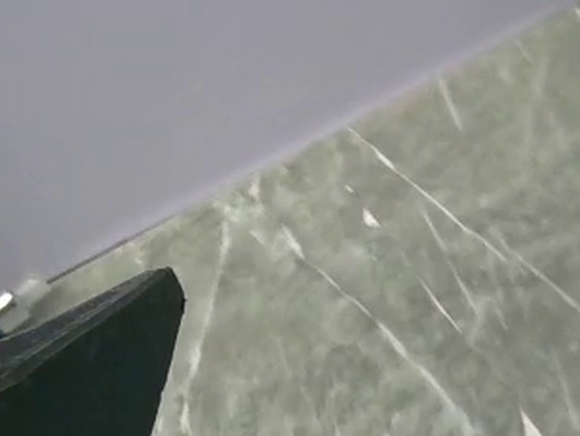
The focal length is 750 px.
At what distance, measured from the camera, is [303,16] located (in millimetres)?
526

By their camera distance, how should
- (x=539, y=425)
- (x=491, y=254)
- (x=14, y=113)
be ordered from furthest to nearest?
(x=491, y=254) > (x=14, y=113) > (x=539, y=425)

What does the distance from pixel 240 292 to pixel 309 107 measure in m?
0.155

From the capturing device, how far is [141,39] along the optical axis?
483 mm

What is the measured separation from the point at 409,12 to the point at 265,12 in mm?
125

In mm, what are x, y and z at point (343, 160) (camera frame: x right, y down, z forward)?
(43, -45, 594)

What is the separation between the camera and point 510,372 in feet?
1.530

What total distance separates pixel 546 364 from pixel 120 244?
12.84 inches

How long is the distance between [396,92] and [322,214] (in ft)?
0.434

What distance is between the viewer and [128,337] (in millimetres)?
131

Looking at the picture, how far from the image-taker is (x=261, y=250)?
561 mm

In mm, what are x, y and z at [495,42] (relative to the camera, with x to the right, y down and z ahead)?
(180, -154, 634)

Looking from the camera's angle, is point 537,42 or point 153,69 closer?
point 153,69

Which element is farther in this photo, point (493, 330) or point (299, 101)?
point (299, 101)

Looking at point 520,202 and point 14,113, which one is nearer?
point 14,113

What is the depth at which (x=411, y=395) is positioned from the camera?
1.552ft

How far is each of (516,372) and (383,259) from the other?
0.411ft

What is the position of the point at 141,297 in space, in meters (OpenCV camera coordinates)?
(-0.025, 0.014, 0.136)

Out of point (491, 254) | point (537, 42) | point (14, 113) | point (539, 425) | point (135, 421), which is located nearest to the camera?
point (135, 421)

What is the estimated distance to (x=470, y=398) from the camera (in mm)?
463

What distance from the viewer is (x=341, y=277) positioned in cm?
53.4

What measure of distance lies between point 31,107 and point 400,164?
10.35 inches

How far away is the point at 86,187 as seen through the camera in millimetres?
549
